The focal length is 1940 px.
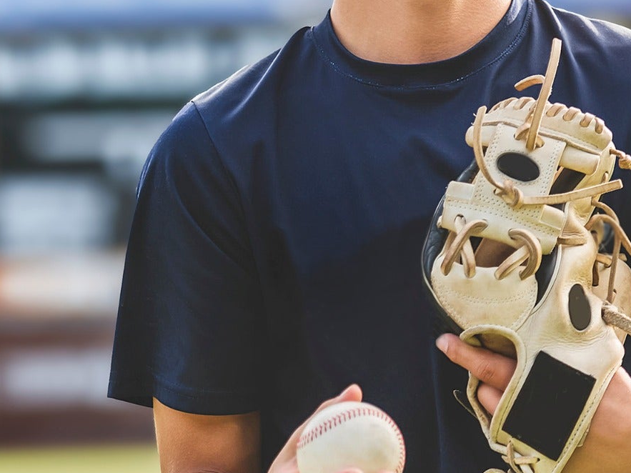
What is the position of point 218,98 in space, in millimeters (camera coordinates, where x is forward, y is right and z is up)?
(2410, -121, 172)

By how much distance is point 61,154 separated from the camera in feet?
62.7

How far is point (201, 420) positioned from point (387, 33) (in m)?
0.53

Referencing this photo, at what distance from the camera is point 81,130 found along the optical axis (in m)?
19.1

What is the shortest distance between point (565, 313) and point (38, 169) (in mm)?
17340

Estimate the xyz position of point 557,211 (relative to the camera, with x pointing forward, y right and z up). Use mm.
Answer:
(2134, 267, 28)

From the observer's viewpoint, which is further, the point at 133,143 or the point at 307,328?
the point at 133,143

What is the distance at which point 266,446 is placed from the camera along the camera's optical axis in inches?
96.4

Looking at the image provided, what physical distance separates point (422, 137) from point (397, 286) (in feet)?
0.59

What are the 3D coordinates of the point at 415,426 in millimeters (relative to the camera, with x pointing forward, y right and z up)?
(2287, 118, -223)

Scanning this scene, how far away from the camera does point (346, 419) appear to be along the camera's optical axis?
6.69 ft

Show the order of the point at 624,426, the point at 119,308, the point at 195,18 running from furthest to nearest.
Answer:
the point at 195,18, the point at 119,308, the point at 624,426

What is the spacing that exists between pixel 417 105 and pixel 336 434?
47cm

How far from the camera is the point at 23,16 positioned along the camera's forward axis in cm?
1935

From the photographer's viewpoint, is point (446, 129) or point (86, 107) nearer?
point (446, 129)

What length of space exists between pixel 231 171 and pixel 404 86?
23 centimetres

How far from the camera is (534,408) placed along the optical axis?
2.08 m

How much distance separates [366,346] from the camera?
2301mm

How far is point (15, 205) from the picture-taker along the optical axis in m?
19.1

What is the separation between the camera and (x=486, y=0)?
7.73 ft

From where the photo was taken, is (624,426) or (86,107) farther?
(86,107)

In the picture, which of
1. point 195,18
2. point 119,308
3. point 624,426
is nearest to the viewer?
point 624,426

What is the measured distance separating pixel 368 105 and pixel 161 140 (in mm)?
261
